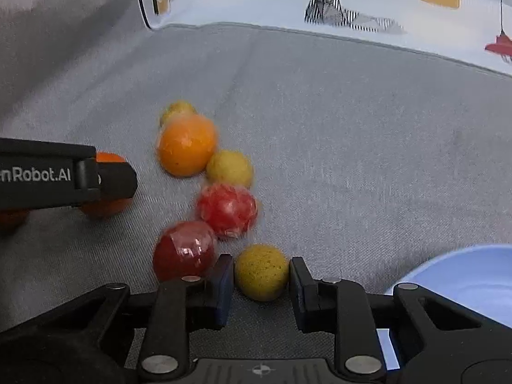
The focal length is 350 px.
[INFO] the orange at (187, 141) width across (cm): 3
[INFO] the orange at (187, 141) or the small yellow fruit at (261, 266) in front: small yellow fruit
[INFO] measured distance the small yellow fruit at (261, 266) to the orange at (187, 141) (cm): 10
